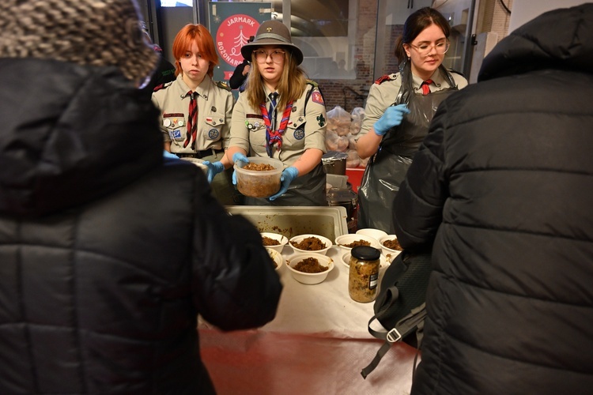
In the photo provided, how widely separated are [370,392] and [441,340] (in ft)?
1.76

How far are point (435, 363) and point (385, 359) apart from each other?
1.34ft

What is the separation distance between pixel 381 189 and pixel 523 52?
5.45 ft

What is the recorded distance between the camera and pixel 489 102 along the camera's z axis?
0.94m

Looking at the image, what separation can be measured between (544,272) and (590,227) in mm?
132

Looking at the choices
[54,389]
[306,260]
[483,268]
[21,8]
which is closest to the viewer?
[21,8]

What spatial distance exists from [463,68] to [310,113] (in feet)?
11.8

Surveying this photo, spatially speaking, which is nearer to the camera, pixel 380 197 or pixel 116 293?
pixel 116 293

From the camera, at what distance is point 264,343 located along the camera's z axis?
1397 mm

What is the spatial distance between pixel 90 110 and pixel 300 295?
1080 mm

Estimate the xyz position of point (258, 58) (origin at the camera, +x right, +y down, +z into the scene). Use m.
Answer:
(-0.23, -0.83, 2.38)

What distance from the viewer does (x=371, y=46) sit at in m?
6.39

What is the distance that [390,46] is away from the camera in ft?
20.4

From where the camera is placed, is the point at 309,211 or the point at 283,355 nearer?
the point at 283,355

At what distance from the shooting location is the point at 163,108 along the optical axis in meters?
2.70

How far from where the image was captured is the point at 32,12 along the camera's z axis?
628mm

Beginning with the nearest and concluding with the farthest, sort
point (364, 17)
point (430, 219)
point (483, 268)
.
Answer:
point (483, 268), point (430, 219), point (364, 17)

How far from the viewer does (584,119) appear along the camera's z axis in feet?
2.82

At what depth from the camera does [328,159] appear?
416cm

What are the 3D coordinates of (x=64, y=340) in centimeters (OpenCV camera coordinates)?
(-43, 27, 75)

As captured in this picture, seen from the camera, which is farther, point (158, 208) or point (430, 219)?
point (430, 219)

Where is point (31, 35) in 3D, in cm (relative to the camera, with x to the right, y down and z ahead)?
(-42, -26, 64)

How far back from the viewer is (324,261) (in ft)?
5.57
